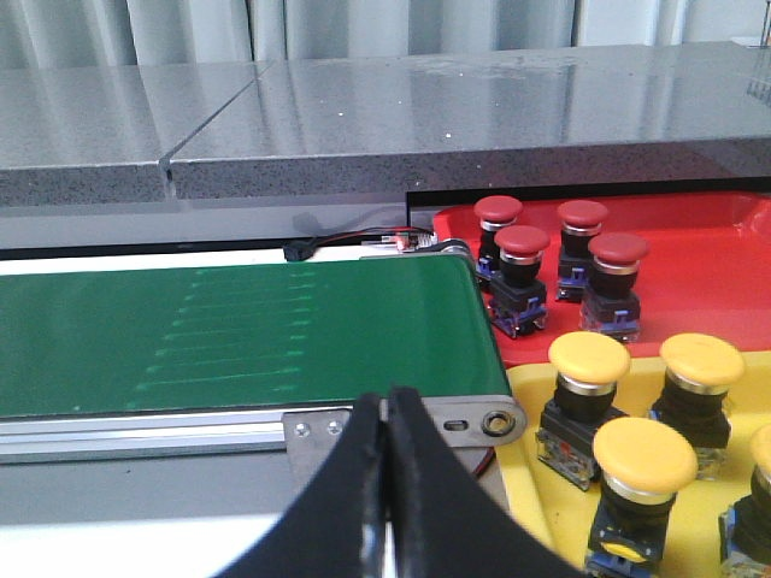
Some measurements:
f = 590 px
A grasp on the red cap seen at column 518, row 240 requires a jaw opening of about 1.4 inches.
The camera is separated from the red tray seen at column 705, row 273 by 20.2 inches.
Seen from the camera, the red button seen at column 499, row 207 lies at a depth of 18.2 inches.
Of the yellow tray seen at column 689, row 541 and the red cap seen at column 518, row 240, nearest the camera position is the yellow tray.
